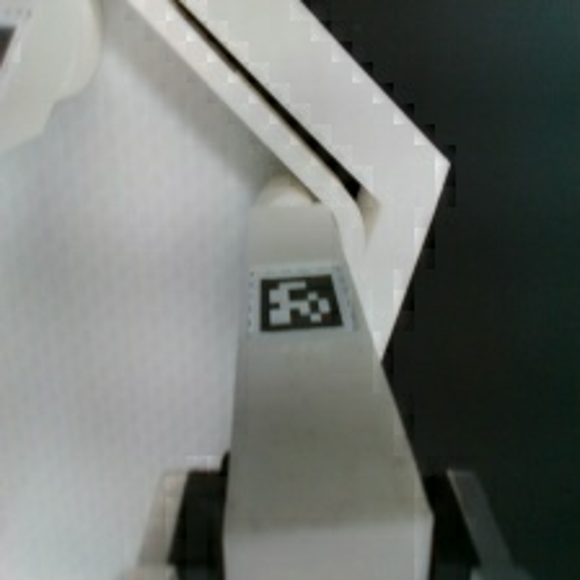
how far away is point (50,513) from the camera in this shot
About 19.9 centimetres from the camera.
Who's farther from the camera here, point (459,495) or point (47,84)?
Point (47,84) is the more distant one.
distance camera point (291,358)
Somewhere near 8.8 centimetres.
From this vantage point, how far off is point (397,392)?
Close to 21.0 centimetres.
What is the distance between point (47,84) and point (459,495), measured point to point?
Close to 13.7 centimetres.
